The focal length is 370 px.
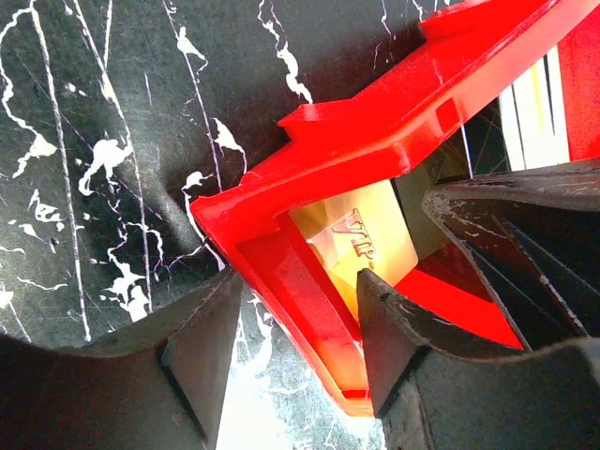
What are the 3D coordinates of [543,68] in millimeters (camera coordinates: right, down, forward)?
(105, -69, 156)

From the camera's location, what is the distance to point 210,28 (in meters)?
0.13

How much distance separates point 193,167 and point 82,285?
56mm

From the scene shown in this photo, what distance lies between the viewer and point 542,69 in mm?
156

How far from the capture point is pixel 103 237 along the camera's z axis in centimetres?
12.5

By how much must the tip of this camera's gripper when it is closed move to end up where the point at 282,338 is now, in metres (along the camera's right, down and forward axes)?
(-0.007, 0.033, 0.025)

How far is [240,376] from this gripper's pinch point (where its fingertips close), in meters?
0.06

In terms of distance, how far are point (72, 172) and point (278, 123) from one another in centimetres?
7.5

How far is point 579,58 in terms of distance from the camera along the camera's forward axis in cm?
15.9

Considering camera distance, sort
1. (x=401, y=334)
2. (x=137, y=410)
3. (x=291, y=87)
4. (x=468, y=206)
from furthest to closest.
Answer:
(x=291, y=87)
(x=468, y=206)
(x=401, y=334)
(x=137, y=410)

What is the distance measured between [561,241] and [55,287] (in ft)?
0.52

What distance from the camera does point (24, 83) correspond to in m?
0.11

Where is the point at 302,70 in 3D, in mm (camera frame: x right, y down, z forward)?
(0, -65, 151)

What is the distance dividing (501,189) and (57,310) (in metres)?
0.15

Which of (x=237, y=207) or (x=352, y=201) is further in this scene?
(x=352, y=201)

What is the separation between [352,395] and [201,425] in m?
0.08

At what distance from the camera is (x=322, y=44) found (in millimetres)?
153

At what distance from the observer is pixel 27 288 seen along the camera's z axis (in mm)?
117

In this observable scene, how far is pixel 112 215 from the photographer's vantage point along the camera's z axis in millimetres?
125

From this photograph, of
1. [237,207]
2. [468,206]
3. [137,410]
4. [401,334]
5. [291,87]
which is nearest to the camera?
[137,410]

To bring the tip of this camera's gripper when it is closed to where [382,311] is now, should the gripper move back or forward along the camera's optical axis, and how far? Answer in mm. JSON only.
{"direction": "back", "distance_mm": 48}

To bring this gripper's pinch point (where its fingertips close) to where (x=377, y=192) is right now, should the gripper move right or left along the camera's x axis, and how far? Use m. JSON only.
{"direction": "right", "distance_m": 0.037}

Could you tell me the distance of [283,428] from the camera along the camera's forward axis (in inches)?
7.34

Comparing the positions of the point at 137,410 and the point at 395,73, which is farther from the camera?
the point at 395,73

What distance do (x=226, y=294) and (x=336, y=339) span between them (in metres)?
0.04

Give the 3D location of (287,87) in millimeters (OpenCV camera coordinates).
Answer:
(-6, -58, 149)
